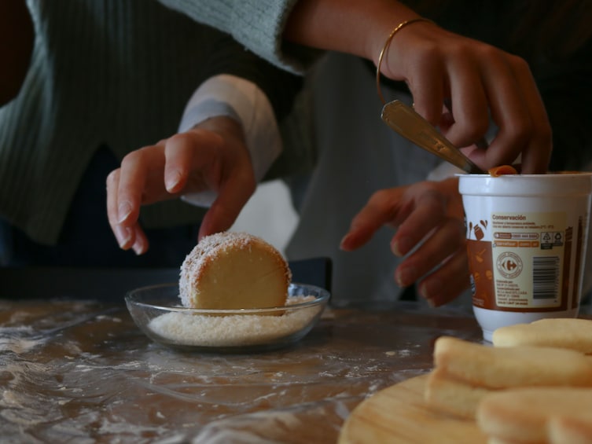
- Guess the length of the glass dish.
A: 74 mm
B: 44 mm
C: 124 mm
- C: 124 mm
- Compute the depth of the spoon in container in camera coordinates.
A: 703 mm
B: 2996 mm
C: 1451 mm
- A: 703 mm
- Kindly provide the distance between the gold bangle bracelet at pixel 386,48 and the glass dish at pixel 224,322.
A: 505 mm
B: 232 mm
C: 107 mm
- B: 232 mm
